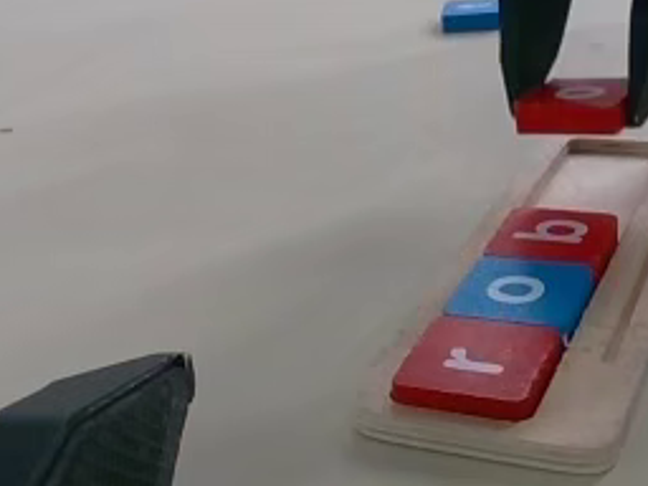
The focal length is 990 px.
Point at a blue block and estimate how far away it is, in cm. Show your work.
Pixel: (504, 289)
Edges: (464, 279), (588, 303)
Size in the image = √((588 - 464)² + (303 - 279)²) = 126 px
True size ≈ 3.3 cm
Distance from the camera = focal length × true size / size in the image = 990 × 3.3 / 126 = 25.9 cm
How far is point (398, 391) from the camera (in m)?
0.21
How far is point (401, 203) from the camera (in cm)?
32.3
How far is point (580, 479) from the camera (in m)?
0.21
